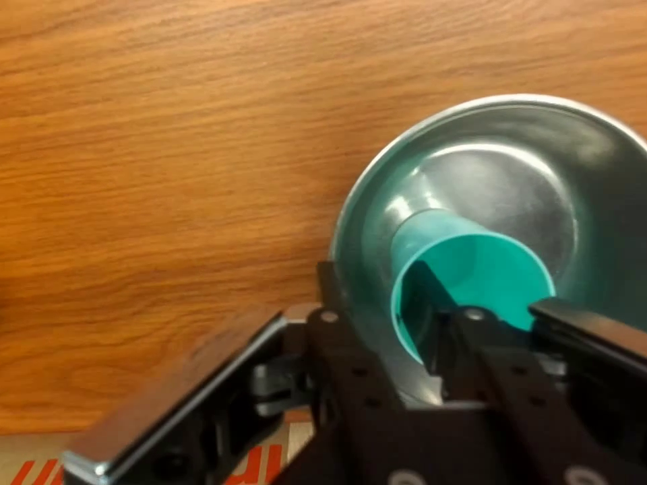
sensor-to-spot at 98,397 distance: 0.26 m.
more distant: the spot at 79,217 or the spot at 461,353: The spot at 79,217.
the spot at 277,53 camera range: 0.22 m.
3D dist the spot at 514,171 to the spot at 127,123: 0.18 m.
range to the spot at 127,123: 0.23 m.
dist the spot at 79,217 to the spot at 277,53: 0.13 m.
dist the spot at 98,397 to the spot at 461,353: 0.23 m.
